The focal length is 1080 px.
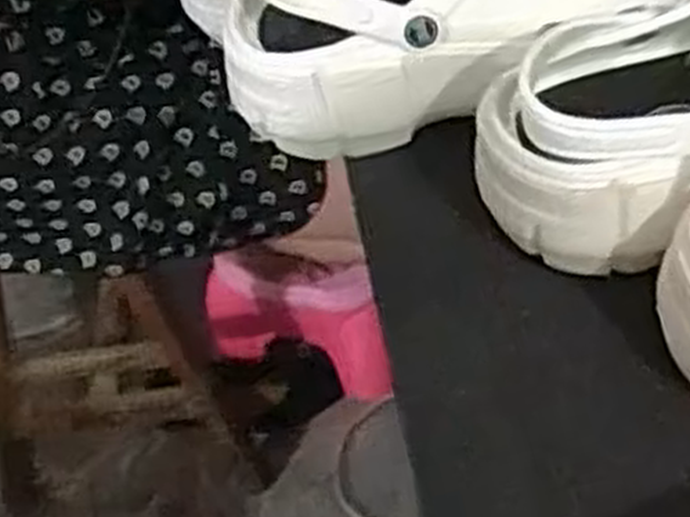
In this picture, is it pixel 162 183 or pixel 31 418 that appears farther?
pixel 31 418

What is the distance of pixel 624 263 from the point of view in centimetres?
47.6

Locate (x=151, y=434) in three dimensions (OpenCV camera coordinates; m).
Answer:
(-0.227, 0.206, 1.310)

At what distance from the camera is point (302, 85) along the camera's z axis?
51.5 cm

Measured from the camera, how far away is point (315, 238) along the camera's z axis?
927mm

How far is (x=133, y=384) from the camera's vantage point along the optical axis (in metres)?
1.17

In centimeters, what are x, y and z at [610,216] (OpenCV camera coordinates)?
(11.3, -1.8, 45.4)

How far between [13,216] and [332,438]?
1.920 ft

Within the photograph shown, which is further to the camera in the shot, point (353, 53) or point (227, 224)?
point (227, 224)

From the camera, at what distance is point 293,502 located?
128.2cm

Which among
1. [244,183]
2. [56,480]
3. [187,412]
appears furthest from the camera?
[56,480]

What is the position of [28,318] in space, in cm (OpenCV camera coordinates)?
(-42.3, 7.8, 148.2)

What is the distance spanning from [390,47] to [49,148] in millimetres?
409

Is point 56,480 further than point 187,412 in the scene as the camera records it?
Yes

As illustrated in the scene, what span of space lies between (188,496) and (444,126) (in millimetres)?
857

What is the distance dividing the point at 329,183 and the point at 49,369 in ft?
1.50

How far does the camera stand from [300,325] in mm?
1278

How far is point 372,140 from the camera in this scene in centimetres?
54.4

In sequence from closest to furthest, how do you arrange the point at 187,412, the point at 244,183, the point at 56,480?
the point at 244,183, the point at 187,412, the point at 56,480

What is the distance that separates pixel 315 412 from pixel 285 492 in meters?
0.11

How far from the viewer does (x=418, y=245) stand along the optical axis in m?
0.51

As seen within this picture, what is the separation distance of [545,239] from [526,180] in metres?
0.04

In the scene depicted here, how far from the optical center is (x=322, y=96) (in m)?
0.52
